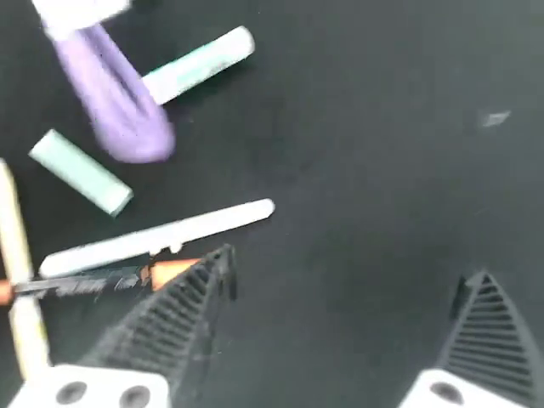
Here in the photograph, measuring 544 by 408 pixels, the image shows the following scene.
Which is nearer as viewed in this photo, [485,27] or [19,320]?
[19,320]

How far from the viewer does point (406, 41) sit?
0.975ft

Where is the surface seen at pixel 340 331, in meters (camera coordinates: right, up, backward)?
(0.048, -0.088, -0.255)

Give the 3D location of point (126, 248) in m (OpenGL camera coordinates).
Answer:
(-0.086, -0.031, -0.237)

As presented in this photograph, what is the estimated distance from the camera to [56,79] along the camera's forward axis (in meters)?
0.25

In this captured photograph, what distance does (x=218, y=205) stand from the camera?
0.834ft

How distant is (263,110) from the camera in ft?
0.88

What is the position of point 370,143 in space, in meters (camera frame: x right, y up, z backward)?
(0.074, 0.040, -0.278)

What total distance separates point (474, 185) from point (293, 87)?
153mm

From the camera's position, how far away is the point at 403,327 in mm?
261

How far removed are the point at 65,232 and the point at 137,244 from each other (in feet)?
0.14

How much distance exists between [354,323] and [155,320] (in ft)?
0.63

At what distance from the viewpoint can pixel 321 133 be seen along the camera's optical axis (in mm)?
273

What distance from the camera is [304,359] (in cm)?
24.9

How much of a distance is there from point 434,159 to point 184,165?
181mm

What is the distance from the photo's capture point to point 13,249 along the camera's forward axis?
227 millimetres

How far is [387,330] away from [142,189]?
18.6 cm

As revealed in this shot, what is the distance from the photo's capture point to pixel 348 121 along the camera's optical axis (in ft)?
0.91

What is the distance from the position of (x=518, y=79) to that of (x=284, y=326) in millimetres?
269
